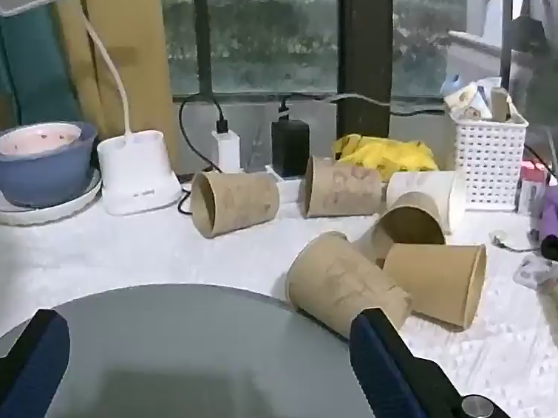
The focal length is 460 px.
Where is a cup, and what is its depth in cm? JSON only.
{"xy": [225, 203], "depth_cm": 49.2}
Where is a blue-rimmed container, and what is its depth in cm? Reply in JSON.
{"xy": [40, 166], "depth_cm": 52.8}
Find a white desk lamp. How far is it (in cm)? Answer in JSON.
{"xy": [139, 179], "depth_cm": 62.3}
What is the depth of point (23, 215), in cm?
53.5
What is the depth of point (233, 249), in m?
0.487
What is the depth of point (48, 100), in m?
0.636
